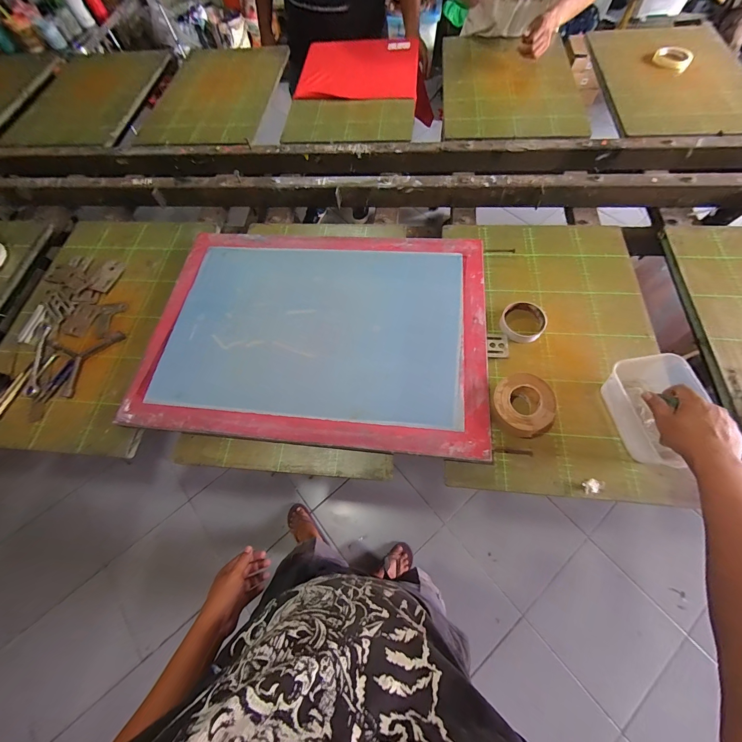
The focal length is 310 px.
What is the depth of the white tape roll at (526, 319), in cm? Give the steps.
Edge pixels: (499, 322), (547, 322)
Real size ≈ 9.7 cm
Size in pixels = 547 − 499 = 48 px
Distance from the camera = focal length × real size ÷ size in pixels = 310 × 9.7 ÷ 48 = 62.6 cm
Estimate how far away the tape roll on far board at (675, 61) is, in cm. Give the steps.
Edge pixels: (654, 52), (690, 64)
Real size ≈ 11.8 cm
Size in pixels = √((690 − 654)² + (64 − 52)²) = 38 px
Distance from the camera = focal length × real size ÷ size in pixels = 310 × 11.8 ÷ 38 = 96.3 cm
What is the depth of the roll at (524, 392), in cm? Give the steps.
Edge pixels: (491, 405), (556, 405)
Real size ≈ 11.4 cm
Size in pixels = 556 − 491 = 65 px
Distance from the camera = focal length × real size ÷ size in pixels = 310 × 11.4 ÷ 65 = 54.4 cm
